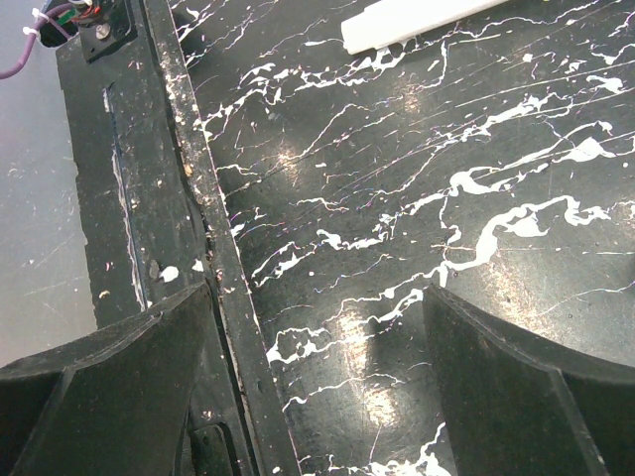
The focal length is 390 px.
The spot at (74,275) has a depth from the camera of 37.3 cm.
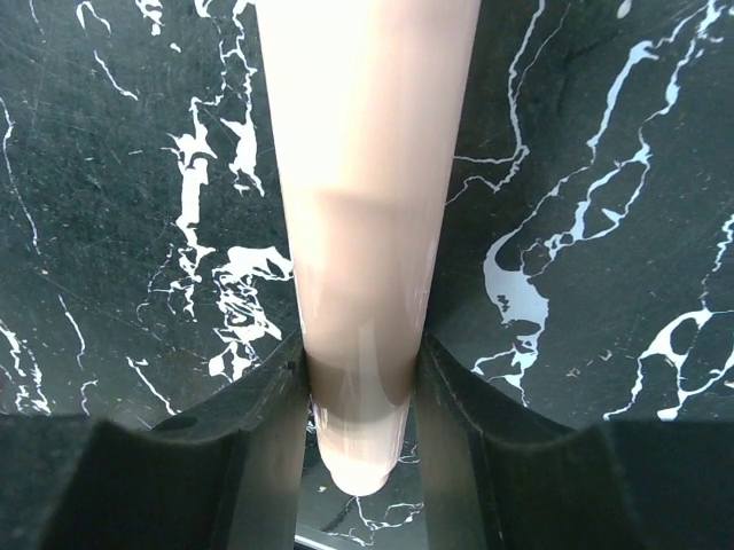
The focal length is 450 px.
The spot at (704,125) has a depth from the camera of 9.2 cm.
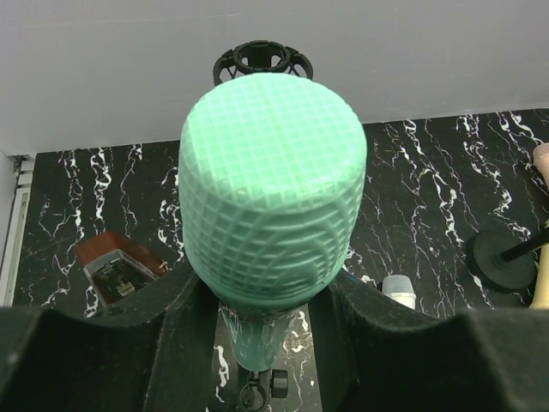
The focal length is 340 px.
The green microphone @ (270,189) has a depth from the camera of 6.0 cm.
